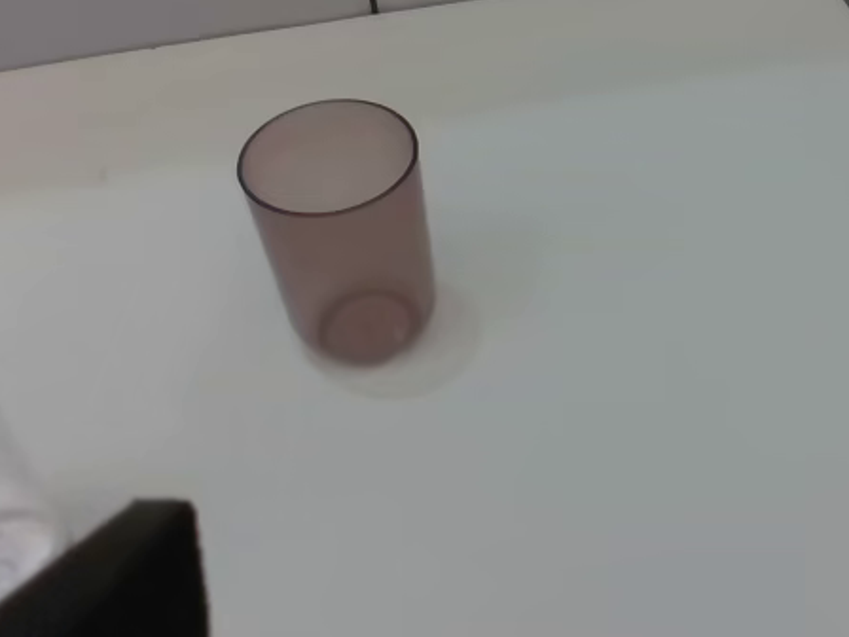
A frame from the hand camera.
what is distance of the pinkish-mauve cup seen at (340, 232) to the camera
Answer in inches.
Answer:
16.8 in
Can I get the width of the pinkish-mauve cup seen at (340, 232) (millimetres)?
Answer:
63 mm
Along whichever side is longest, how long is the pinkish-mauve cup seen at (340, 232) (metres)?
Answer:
0.110 m
